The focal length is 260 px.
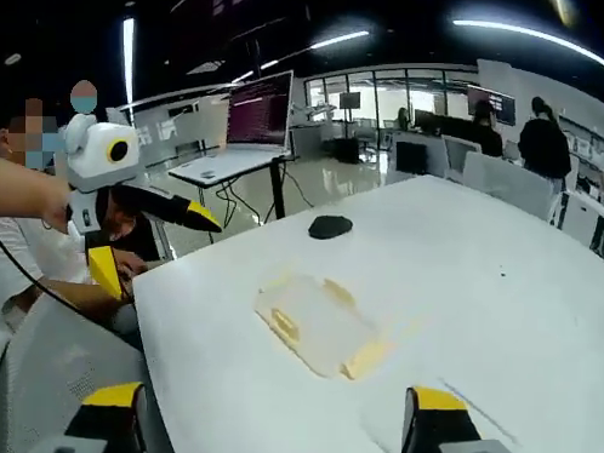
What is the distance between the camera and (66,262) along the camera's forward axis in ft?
1.53

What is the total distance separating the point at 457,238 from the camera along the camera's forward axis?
1.708ft

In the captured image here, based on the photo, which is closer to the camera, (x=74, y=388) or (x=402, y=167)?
(x=74, y=388)

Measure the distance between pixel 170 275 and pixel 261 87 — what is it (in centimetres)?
63.0

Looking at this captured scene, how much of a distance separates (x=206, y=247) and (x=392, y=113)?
5.06m

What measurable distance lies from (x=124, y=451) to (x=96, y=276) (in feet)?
0.56

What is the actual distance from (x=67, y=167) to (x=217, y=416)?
313 millimetres

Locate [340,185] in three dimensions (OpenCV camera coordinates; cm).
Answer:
(54.2, -57.8, 356.3)

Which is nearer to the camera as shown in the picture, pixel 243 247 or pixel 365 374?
pixel 365 374

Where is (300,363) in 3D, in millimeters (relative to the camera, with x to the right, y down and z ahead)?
(1, 160, 268)

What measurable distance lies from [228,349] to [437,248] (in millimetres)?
442

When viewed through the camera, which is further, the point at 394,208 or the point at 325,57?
the point at 325,57

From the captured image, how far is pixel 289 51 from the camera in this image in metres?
4.62

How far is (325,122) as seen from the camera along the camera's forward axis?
16.877 feet

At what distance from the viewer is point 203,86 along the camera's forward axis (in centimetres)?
464.1

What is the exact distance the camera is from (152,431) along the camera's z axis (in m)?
0.17

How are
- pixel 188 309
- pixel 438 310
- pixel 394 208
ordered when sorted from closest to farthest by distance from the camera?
pixel 438 310 → pixel 188 309 → pixel 394 208

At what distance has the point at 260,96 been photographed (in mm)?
740

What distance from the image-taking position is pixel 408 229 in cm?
56.7

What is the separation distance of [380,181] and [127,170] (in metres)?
3.82

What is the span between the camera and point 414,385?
22.5cm

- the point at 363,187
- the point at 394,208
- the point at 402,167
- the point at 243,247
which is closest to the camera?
the point at 243,247

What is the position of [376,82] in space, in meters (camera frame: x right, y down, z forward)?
(1.589, -2.984, 4.516)
